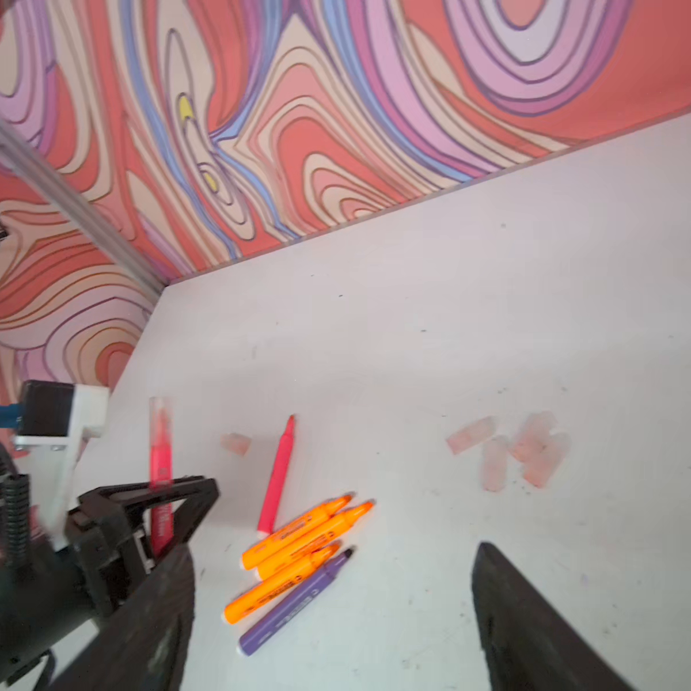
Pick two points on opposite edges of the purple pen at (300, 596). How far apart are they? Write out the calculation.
True span ≈ 12.1 cm
Endpoints: (241, 650), (353, 549)
Span in the image = √((353 - 241)² + (650 - 549)²) = 151 px
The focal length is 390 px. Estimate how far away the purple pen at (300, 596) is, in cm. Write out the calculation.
Depth = focal length · true span / span in the image = 390 · 12.1 / 151 = 31.3 cm
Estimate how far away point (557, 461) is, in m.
0.299
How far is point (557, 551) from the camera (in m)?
0.269
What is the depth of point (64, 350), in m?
0.678
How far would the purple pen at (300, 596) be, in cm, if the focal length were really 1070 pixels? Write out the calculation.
Depth = focal length · true span / span in the image = 1070 · 12.1 / 151 = 85.7 cm
